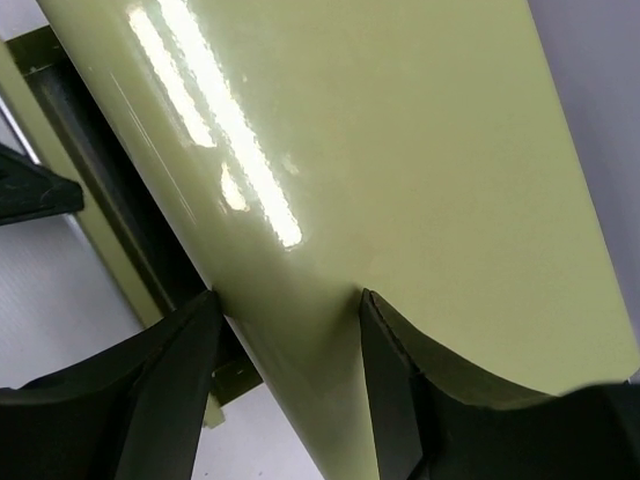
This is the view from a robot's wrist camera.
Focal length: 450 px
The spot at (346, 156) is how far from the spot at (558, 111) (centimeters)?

8.5

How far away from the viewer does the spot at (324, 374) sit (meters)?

0.150

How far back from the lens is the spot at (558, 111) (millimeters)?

168

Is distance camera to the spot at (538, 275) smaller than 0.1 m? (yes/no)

No.

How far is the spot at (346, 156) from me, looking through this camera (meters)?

0.144

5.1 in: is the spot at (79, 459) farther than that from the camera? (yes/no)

No.

